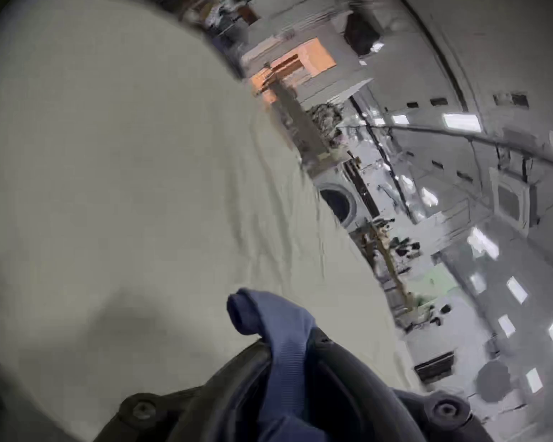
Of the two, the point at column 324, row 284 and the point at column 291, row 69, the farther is the point at column 291, row 69.
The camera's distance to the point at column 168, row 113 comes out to 27.7 cm.
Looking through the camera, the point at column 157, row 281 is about 16.7 cm away.
